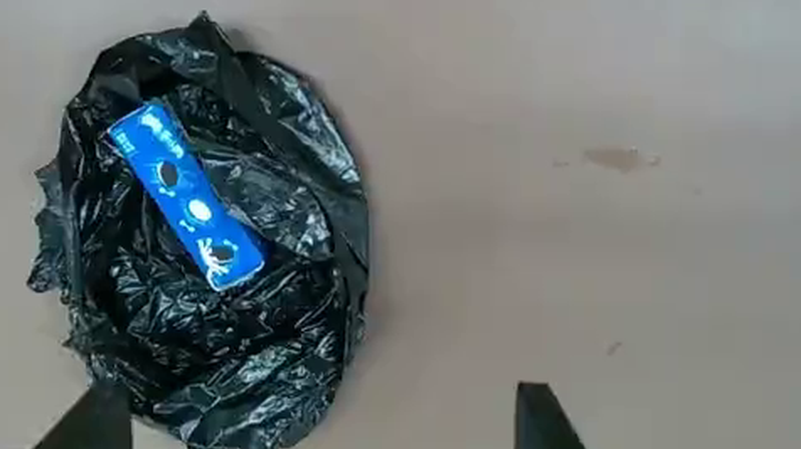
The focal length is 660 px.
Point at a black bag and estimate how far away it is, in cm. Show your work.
Location: (236, 369)
Edge pixels: (59, 148), (358, 342)
Apparent size = √((358 − 59)² + (342 − 148)²) = 356 px
Real size ≈ 32.4 cm
Distance = focal length × real size ÷ apparent size = 660 × 32.4 ÷ 356 = 60.1 cm
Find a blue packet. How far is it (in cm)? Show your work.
Location: (226, 251)
Edge pixels: (132, 113), (245, 280)
Apparent size = √((245 − 132)² + (280 − 113)²) = 202 px
Real size ≈ 17.8 cm
Distance = focal length × real size ÷ apparent size = 660 × 17.8 ÷ 202 = 58.2 cm
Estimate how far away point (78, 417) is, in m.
0.122
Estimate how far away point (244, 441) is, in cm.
60.2
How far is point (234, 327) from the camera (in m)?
0.661
